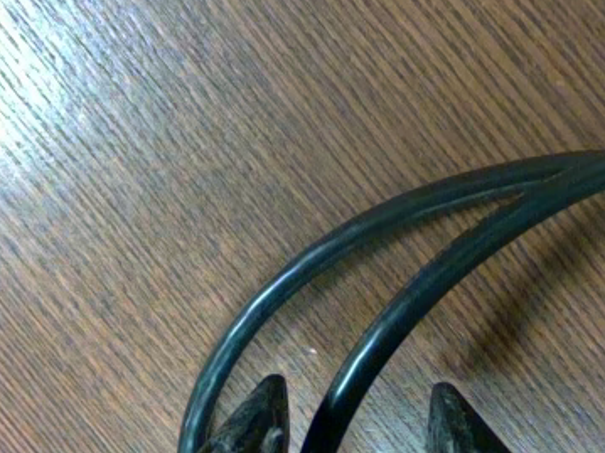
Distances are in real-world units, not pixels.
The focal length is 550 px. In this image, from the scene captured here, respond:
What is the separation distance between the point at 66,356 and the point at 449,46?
103 mm

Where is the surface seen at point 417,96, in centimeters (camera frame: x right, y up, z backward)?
(2.2, 2.5, -10.1)

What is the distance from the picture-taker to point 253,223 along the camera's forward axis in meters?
0.112

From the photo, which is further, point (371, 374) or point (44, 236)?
point (44, 236)

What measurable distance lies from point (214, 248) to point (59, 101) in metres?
0.045

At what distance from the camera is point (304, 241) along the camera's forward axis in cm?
11.0

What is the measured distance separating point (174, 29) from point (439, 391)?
8.5cm

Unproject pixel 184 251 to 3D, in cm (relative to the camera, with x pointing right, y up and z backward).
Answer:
(-2.4, -0.5, -11.6)

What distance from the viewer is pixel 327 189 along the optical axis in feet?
0.352

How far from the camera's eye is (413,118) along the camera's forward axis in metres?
0.102

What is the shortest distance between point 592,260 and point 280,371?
65 millimetres

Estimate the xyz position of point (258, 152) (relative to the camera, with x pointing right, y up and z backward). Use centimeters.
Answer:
(-0.8, 1.5, -11.0)

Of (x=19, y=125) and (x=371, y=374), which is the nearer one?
(x=371, y=374)

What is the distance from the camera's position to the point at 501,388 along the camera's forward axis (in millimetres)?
103

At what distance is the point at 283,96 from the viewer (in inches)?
4.23

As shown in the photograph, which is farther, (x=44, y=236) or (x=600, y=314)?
(x=44, y=236)

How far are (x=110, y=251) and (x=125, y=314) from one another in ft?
0.045

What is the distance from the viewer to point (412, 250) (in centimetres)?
10.5

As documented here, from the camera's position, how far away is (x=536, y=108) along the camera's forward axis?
0.096 meters

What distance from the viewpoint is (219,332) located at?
0.380ft

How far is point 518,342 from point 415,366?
20 mm
